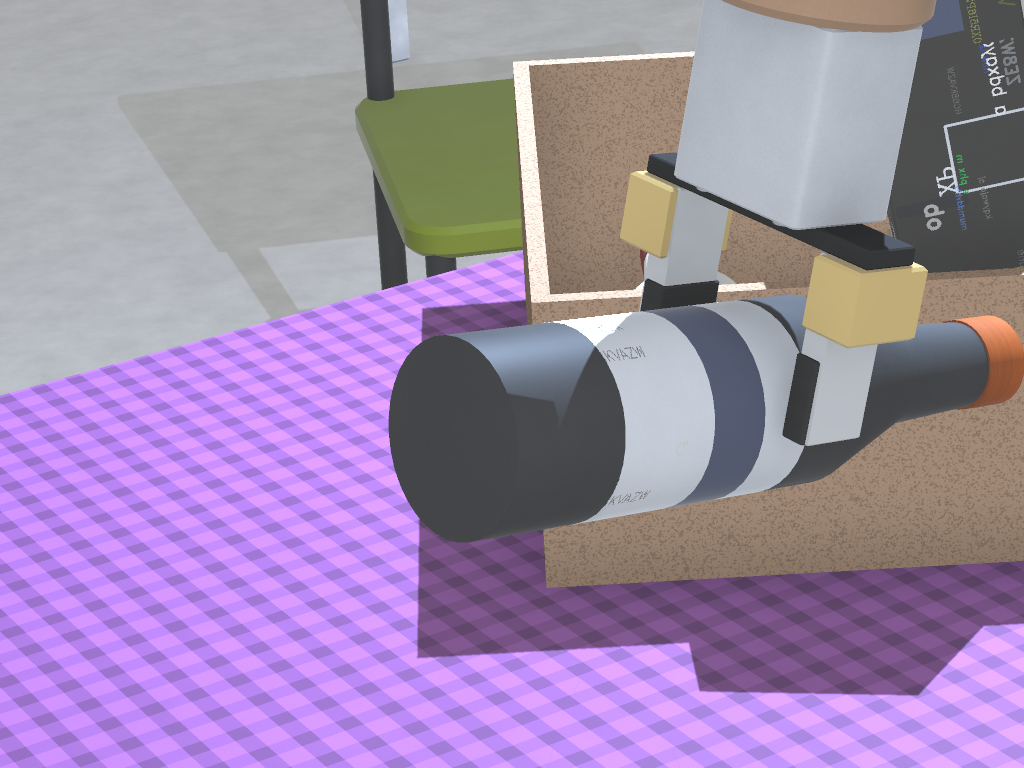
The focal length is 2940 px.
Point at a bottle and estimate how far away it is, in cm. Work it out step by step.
Location: (649, 411)
Endpoints: (695, 305), (719, 498)
Apparent span = sqrt((719 - 695)^2 + (498 - 305)^2) = 194 px
Real span ≈ 5.9 cm
Depth = focal length * real span / apparent span = 2940 * 5.9 / 194 = 89.4 cm
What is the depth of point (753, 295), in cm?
109.9
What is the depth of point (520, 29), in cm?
476.0
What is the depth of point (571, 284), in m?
1.41
